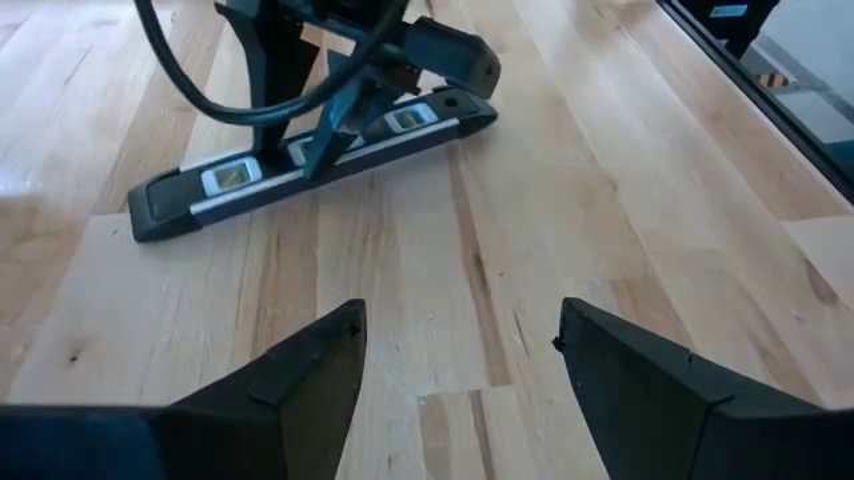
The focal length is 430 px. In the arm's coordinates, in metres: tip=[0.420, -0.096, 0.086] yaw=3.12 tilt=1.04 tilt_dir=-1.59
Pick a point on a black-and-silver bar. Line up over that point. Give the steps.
Black-and-silver bar: pixel (212, 187)
Where the gripper would land: (456, 428)
Gap right in the image ~ -0.134 m
Gap up in the image ~ 0.125 m
Image right, in the arm's axes = (cos(yaw), sin(yaw)) = (cos(3.12), sin(3.12)) = (-1.000, 0.022)
Image up, in the arm's axes = (-sin(yaw), cos(yaw)) = (-0.022, -1.000)
Move = gap right * image right + gap up * image up = -0.134 * (-1.000, 0.022) + 0.125 * (-0.022, -1.000) = (0.131, -0.128) m
Target = tip + move = (0.420, -0.096) + (0.131, -0.128) = (0.551, -0.224) m
Length of the move = sqrt(0.131**2 + (-0.128)**2) = 0.183 m
Lined up before moving (within 0.02 m)? 0.183 >= 0.02, so no
